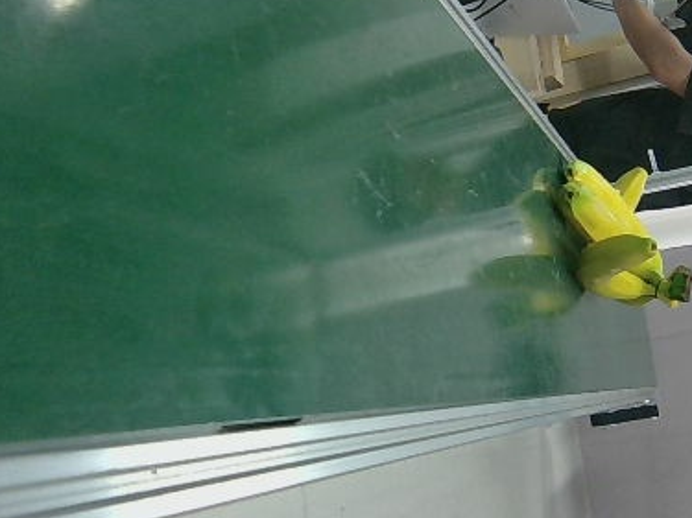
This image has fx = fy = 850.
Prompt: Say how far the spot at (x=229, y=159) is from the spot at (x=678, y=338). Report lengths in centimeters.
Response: 152.9 cm

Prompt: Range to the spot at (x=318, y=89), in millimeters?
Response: 330 mm

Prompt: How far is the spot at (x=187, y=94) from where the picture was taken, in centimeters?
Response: 24.1 cm

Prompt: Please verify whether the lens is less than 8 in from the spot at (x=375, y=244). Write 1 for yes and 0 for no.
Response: 0

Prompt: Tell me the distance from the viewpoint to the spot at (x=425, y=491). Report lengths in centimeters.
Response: 89.9 cm

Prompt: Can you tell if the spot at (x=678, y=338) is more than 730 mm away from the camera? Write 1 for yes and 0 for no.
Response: 1

